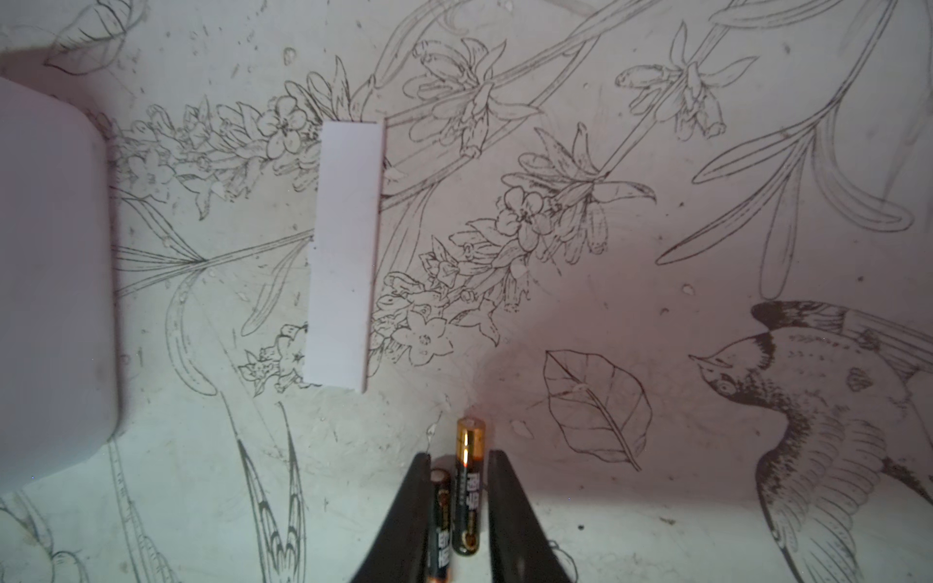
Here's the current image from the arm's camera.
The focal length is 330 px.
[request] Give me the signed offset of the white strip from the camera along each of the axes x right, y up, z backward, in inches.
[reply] -1.8, 0.4, -5.0
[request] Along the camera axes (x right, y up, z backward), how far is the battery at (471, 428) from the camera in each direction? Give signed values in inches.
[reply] 0.2, -1.9, -4.6
